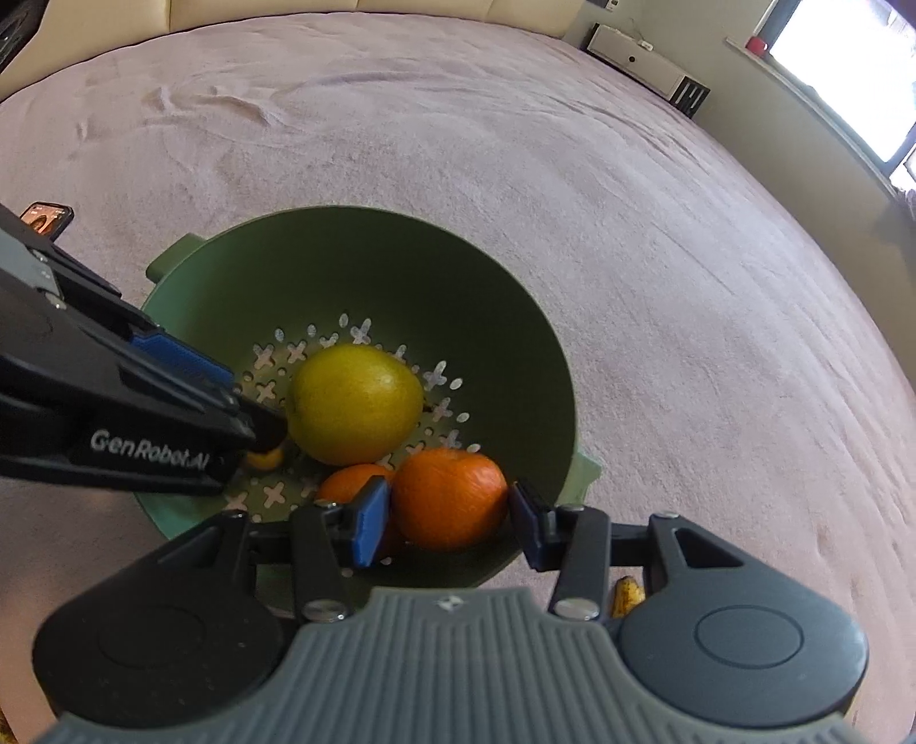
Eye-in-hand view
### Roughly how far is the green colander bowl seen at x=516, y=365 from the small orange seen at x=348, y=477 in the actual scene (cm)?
10.2 centimetres

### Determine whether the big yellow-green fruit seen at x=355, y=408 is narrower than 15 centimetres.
yes

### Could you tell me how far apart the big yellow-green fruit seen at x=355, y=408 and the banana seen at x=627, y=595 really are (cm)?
18.4 centimetres

